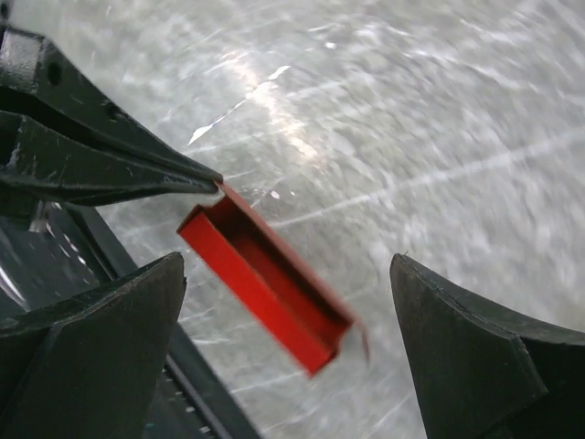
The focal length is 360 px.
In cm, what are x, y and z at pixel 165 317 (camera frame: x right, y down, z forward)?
(-4.8, 3.6, 12.8)

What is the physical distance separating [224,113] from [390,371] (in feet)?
0.865

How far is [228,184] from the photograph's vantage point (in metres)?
0.315

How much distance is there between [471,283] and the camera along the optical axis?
30.0cm

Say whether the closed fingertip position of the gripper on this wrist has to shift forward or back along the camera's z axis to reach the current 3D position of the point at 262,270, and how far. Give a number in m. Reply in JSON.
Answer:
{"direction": "forward", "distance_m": 0.150}

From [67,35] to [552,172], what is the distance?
45.3 centimetres

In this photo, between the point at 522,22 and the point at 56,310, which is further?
the point at 522,22

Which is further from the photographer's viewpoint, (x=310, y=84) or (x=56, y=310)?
(x=310, y=84)

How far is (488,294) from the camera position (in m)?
0.299

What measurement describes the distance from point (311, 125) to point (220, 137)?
0.081 meters

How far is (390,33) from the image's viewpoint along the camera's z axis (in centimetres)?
31.8

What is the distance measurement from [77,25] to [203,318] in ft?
0.969

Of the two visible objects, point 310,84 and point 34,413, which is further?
point 310,84

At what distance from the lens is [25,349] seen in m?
0.064

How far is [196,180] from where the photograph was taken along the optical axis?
7.97 inches

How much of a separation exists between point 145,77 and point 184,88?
0.038 metres

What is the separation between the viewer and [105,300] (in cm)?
9.3

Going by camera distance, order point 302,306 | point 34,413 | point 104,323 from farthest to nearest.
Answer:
point 302,306, point 104,323, point 34,413

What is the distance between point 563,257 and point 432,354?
26.8cm

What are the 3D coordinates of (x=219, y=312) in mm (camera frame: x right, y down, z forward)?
(-68, 81, 308)

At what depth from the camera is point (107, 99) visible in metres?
0.153

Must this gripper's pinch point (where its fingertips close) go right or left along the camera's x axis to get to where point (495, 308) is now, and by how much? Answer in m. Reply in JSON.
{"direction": "right", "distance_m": 0.054}

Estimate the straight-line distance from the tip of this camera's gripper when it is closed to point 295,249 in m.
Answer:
0.159

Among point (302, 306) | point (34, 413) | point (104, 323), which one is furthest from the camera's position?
point (302, 306)

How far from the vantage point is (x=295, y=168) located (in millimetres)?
313

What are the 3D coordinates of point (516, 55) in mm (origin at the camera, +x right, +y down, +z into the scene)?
(191, -142, 312)

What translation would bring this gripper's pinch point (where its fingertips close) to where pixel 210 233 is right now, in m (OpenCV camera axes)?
(-0.052, -0.008, 0.082)
